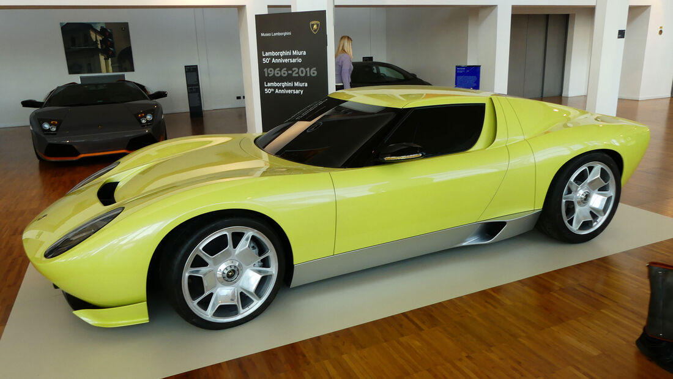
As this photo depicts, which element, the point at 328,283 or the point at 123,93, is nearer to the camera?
the point at 328,283

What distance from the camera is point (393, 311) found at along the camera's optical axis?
8.98 feet

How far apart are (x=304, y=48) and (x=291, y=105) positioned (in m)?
0.64

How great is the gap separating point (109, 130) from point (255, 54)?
8.96ft

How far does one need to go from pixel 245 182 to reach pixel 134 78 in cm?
1120

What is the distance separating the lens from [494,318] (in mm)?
2654

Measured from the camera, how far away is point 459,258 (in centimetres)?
338

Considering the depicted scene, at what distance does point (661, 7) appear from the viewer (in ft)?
39.0

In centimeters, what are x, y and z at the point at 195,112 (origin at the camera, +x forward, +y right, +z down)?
(1220, -349, -189)

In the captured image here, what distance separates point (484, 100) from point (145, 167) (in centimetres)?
229

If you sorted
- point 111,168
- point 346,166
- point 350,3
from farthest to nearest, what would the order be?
point 350,3 > point 111,168 > point 346,166

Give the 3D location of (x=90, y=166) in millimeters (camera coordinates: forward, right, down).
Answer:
(6574, -3283, -310)

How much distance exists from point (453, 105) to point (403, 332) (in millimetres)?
1490

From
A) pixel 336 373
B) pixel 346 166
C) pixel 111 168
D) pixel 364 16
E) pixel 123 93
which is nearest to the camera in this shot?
pixel 336 373

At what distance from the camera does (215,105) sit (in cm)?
1345

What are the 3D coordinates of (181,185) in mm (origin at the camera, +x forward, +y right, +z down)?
(2617, -823, -19)

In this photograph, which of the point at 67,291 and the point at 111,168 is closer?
the point at 67,291

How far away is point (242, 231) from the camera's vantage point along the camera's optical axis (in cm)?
249

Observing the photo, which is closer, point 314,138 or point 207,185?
point 207,185

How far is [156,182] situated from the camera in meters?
2.85

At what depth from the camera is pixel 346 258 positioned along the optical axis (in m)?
2.81

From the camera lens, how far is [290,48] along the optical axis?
17.6ft

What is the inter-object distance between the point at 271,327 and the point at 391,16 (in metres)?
13.3
